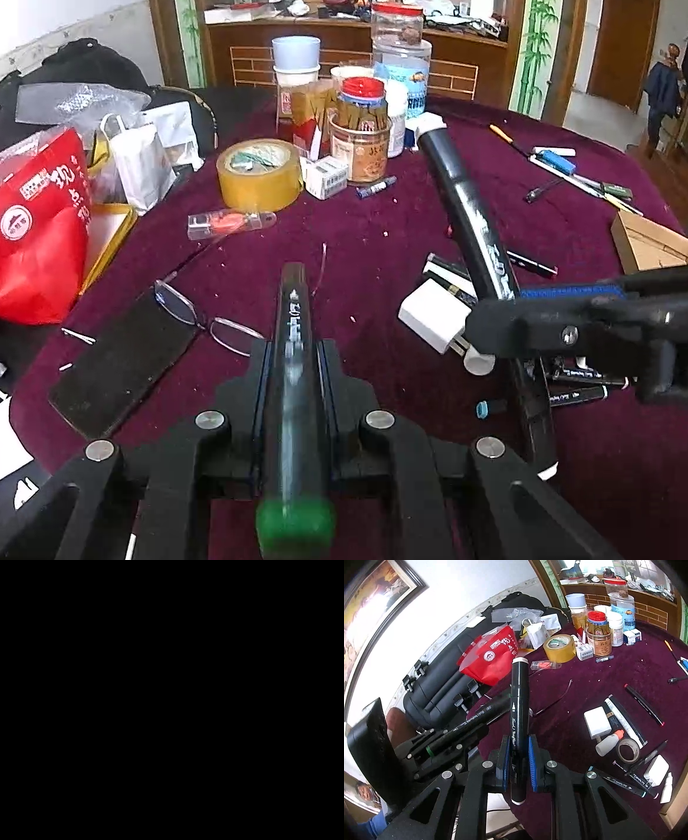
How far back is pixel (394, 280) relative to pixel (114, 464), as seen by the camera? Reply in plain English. By about 31.7 cm.
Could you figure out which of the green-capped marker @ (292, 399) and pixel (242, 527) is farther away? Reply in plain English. That's pixel (242, 527).
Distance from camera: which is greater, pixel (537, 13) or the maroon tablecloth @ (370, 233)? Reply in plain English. Pixel (537, 13) is the farther one.
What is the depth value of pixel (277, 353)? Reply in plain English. Around 10.3 cm.
